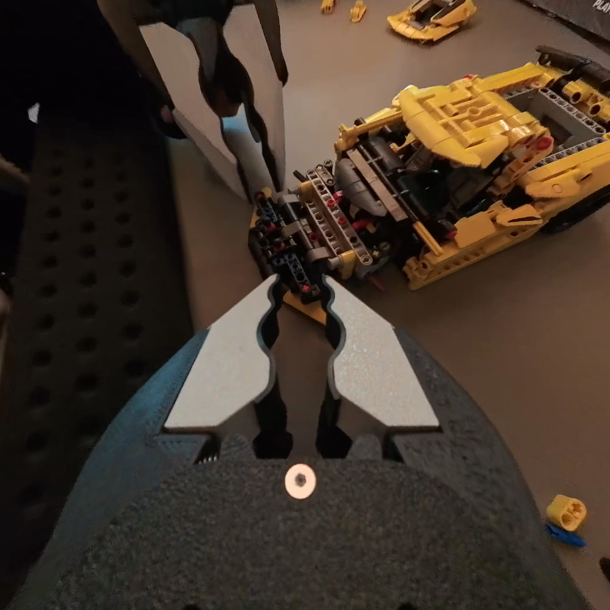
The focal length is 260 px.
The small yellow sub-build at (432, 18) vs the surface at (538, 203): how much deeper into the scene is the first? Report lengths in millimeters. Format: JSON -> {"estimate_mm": 155}
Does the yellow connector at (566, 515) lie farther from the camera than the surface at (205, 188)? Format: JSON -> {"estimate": false}
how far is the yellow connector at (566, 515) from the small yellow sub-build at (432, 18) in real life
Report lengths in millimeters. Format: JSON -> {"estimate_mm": 478}
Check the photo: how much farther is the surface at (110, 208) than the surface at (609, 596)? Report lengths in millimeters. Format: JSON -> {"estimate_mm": 65}
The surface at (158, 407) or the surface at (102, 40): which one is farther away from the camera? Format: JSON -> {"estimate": "surface at (102, 40)"}
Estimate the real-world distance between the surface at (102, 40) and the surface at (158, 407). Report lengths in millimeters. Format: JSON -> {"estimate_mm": 297}
